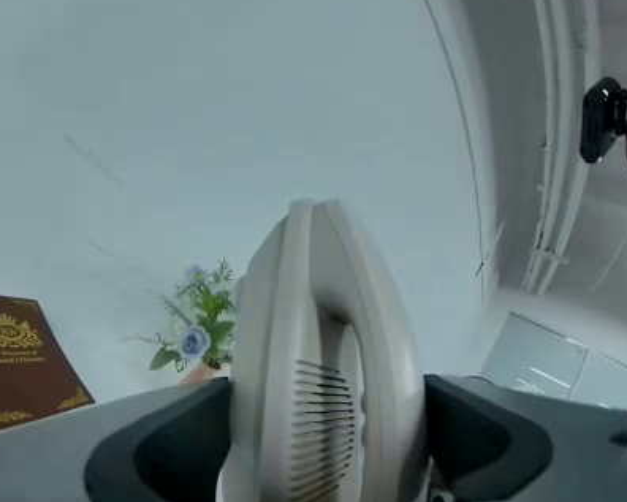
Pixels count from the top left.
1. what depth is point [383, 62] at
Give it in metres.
The depth is 0.581 metres.
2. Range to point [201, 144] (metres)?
Point [201, 144] sits about 0.402 metres away.
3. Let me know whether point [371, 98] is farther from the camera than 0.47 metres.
Yes
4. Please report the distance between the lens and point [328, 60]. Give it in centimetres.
48.7 centimetres from the camera.
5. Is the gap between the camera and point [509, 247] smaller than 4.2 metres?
Yes
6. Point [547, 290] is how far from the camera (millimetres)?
2331 millimetres.
